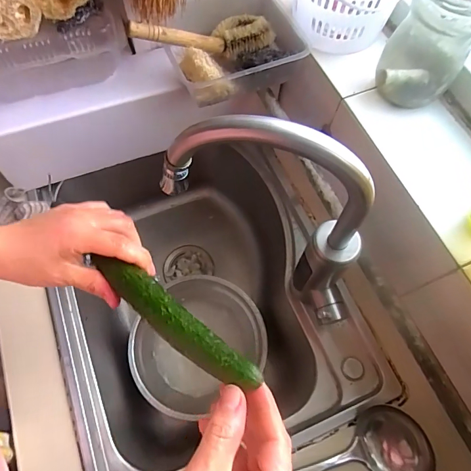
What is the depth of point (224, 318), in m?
0.696
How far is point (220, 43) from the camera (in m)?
0.515
